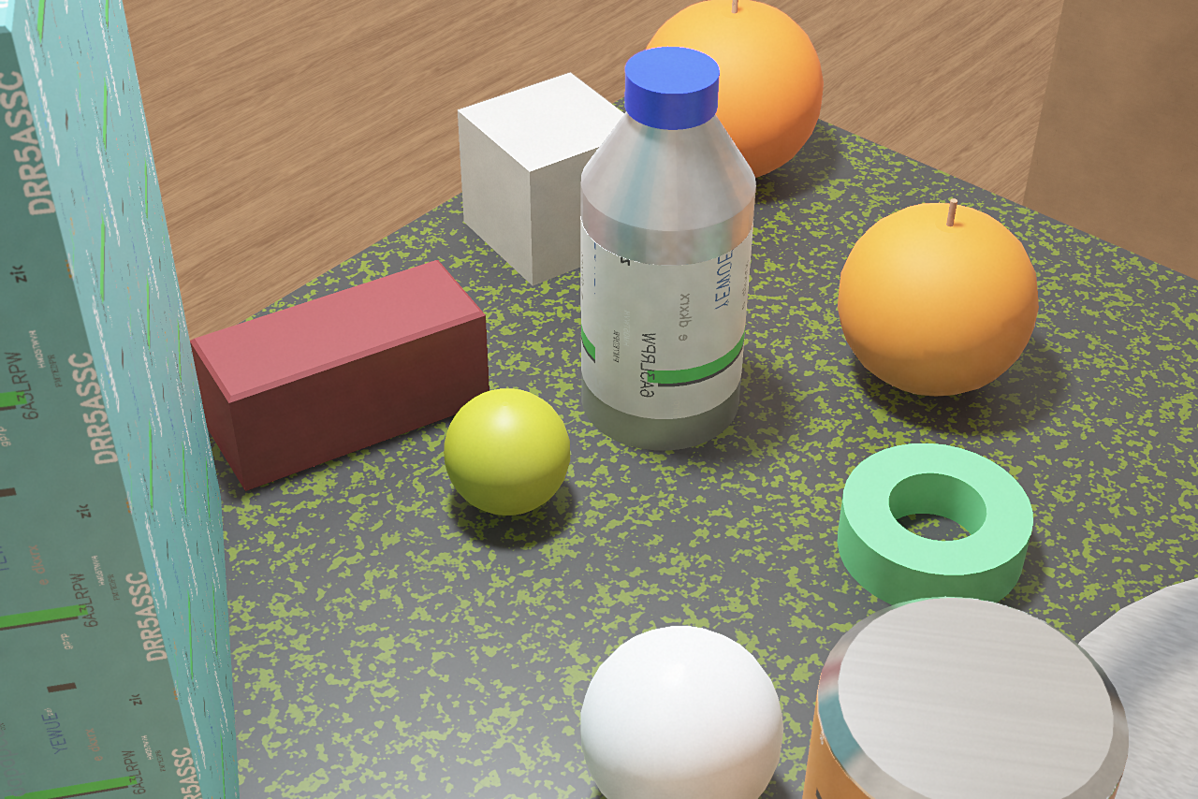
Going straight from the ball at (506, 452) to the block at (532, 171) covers 140 mm.
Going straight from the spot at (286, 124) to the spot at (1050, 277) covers 1956 mm.
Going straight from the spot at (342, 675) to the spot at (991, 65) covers 2308 mm.
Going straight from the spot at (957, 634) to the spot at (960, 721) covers 24 mm.
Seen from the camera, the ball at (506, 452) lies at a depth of 542 mm.
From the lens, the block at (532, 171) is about 635 mm away.
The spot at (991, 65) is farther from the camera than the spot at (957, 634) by 2260 mm.
